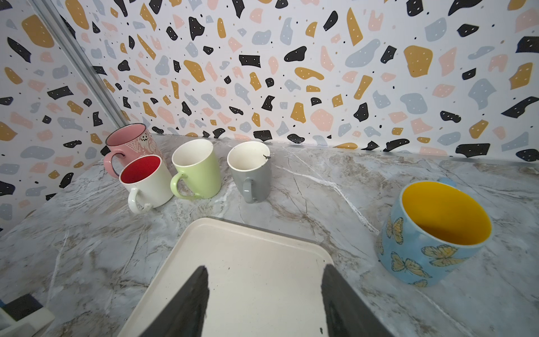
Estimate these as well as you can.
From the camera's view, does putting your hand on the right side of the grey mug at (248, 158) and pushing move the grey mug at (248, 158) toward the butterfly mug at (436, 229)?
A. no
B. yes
A. no
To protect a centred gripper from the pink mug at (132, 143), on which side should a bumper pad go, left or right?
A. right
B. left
B. left
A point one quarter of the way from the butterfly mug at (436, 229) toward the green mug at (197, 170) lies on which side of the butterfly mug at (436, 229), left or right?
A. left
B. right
A. left
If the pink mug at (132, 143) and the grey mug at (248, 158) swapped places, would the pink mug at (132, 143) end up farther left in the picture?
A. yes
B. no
B. no
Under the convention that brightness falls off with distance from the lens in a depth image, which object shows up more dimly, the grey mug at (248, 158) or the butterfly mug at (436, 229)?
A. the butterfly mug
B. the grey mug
B. the grey mug
